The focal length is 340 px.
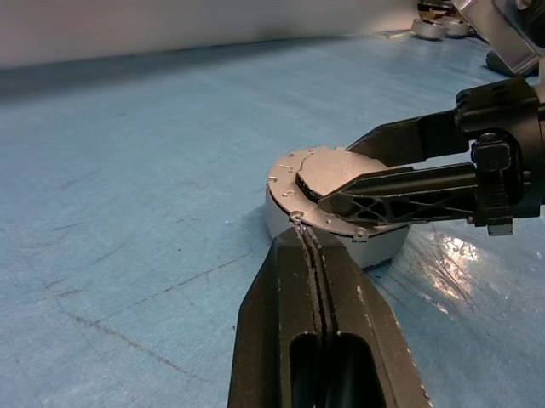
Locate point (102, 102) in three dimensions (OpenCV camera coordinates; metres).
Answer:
(-0.186, -0.119, 0.369)

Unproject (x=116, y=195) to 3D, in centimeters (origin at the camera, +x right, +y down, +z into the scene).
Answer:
(-11.0, -1.0, 23.9)

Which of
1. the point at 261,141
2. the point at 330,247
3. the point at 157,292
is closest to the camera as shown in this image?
the point at 330,247

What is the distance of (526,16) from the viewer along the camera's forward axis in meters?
0.128

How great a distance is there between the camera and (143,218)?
0.722 feet

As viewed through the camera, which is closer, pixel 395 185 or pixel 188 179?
pixel 395 185

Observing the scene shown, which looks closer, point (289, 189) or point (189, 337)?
point (189, 337)

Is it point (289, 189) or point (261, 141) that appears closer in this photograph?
point (289, 189)

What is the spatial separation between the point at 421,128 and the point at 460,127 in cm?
4.8

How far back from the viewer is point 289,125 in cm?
36.0

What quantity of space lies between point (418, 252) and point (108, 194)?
8.51 inches

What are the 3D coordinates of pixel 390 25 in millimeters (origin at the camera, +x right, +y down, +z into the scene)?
(317, -486, 869)

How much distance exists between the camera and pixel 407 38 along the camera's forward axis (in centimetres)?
86.6

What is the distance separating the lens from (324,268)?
76mm

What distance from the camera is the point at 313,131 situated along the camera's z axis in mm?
352

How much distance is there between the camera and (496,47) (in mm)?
144

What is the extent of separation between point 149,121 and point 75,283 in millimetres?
213

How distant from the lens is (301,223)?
0.180 m

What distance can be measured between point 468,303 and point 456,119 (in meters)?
0.103

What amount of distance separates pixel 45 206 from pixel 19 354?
112mm

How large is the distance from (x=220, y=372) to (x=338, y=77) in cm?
48.4

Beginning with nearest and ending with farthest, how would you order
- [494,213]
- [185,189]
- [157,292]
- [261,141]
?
1. [494,213]
2. [157,292]
3. [185,189]
4. [261,141]

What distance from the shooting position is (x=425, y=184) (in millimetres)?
145
